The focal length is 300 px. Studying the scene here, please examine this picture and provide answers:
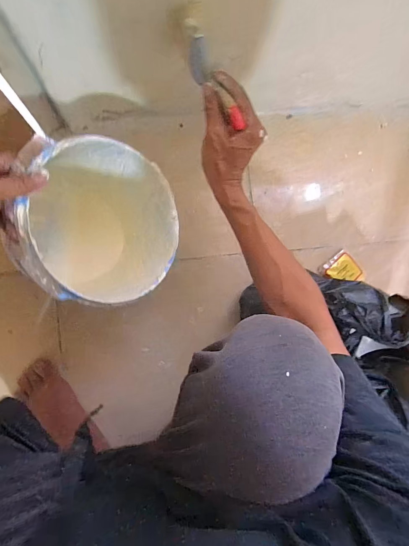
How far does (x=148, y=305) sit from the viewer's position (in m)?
0.598

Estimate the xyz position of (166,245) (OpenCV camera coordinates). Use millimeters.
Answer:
(-60, -44, 472)

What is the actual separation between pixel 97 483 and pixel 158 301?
0.312 meters

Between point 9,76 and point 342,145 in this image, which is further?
point 342,145

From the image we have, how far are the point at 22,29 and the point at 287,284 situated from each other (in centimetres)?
45.7

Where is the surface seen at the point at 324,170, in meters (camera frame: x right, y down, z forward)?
(0.263, -0.224, 0.660)

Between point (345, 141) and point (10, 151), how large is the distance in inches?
26.47

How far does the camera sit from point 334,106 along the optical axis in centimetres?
64.9

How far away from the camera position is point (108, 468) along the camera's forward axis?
1.239 ft

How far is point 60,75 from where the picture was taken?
0.452 metres

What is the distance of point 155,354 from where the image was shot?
23.29 inches

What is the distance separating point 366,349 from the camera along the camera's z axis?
0.504m

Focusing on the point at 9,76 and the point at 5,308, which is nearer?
the point at 9,76

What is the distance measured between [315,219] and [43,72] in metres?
0.545

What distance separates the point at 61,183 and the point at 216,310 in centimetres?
36.8

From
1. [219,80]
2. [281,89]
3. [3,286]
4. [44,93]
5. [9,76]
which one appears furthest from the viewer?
[281,89]

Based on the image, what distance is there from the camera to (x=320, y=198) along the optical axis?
2.116 ft

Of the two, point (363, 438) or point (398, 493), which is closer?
point (398, 493)

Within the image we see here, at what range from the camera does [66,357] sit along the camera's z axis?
56.8cm

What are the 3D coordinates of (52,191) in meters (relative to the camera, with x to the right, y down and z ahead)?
(-0.252, -0.134, 0.497)

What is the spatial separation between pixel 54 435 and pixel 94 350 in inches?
5.97

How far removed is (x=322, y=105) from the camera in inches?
25.32

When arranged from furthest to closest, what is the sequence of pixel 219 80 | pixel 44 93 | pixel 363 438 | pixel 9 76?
pixel 44 93 → pixel 9 76 → pixel 219 80 → pixel 363 438
